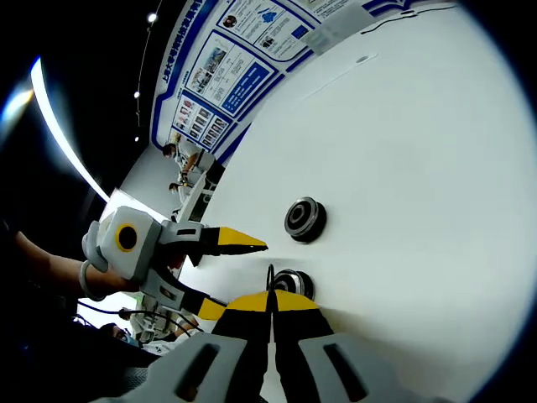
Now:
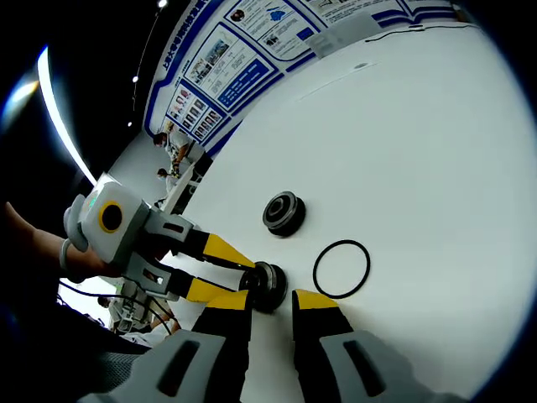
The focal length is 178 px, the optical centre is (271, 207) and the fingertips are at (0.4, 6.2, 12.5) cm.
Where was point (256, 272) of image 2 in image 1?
[282, 280]
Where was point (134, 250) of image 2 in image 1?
[151, 267]
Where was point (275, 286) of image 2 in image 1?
[304, 293]
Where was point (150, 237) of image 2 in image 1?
[165, 247]
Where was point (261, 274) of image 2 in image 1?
[288, 281]
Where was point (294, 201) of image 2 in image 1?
[315, 207]
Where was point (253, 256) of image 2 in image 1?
[279, 265]
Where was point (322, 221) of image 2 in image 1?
[344, 224]
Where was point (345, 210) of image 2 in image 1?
[366, 211]
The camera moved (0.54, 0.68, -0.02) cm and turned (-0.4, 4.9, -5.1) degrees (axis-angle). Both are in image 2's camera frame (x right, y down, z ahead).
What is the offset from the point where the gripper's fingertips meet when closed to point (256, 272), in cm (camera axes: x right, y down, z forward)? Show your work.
Match in image 1: (282, 280)
Lens distortion: small
Corrected for the turn = (282, 280) rotated by (0.4, -4.9, 5.1) degrees = (260, 279)
Parallax in y = 279 − 272 = 7 px, too small to triangulate
Estimated depth ≈ 14.1 cm
Right of the camera ≈ -1.3 cm
Down from the camera ≈ 5.4 cm
From the fingertips = (right, down, depth) − fingertips = (-1.3, 5.4, 14.1) − (0.4, 6.2, 12.5) = (-1.7, -0.8, 1.6) cm
Between the fingers? no
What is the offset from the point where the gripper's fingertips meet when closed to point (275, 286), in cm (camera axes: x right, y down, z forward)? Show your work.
Match in image 1: (304, 293)
Lens distortion: small
Corrected for the turn = (304, 293) rotated by (0.4, -4.9, 5.1) degrees = (281, 292)
Parallax in x = 281 − 275 = 6 px, too small to triangulate
Estimated depth ≈ 12.7 cm
Right of the camera ≈ 0.3 cm
Down from the camera ≈ 6.1 cm
From the fingertips = (right, down, depth) − fingertips = (0.3, 6.1, 12.7) − (0.4, 6.2, 12.5) = (-0.1, -0.1, 0.2) cm
Between the fingers? yes
